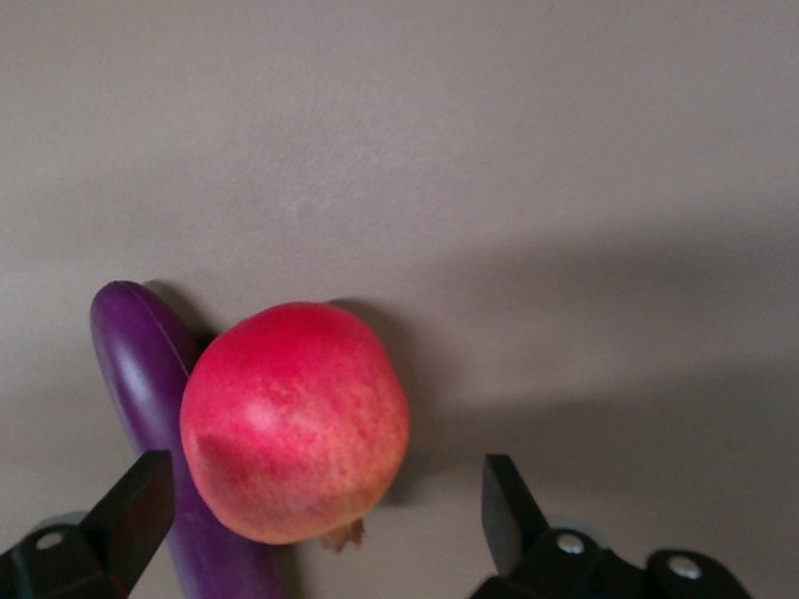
Query: Is the eggplant at pixel [146, 355] less than 4 cm from the gripper's fingertips?
Result: No.
Query: Is the red fruit at pixel [293, 422] less than 1 cm from the gripper's fingertips?
Result: No.
